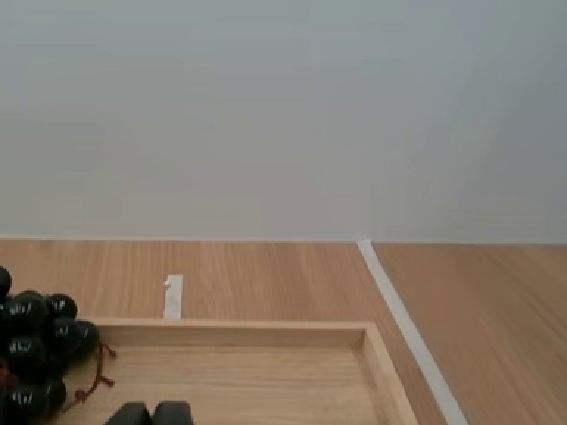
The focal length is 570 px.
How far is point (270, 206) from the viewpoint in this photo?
48.8 cm

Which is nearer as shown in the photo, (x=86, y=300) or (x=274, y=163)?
(x=86, y=300)

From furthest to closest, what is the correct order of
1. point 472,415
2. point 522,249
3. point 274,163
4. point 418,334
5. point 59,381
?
point 522,249
point 274,163
point 418,334
point 472,415
point 59,381

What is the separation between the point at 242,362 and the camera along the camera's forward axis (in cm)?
33.8

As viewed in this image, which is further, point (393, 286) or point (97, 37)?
point (393, 286)

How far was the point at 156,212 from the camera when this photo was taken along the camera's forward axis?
0.477m

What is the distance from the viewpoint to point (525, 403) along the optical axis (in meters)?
0.342

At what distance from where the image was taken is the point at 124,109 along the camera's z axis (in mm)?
436

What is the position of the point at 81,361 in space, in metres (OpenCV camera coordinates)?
(-0.119, 0.087, 0.320)

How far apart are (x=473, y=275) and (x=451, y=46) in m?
0.178

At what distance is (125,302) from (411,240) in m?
0.258

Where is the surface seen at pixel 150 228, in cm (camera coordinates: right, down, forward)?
(-11.4, 1.4, 48.3)

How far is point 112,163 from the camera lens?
45.4cm

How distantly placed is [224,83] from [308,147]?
0.278ft

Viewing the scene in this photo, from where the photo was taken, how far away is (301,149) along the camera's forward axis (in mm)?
469

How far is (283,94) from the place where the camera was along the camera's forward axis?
44.8 cm

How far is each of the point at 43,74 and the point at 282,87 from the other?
0.178m

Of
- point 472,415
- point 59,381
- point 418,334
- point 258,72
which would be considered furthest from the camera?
point 258,72

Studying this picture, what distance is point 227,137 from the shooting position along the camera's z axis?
45.8cm

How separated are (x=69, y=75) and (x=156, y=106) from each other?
67mm

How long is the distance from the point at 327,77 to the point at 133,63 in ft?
0.475

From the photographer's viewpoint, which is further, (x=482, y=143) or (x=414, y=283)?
(x=482, y=143)

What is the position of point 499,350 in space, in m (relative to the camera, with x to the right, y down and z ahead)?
(0.143, 0.093, 0.387)
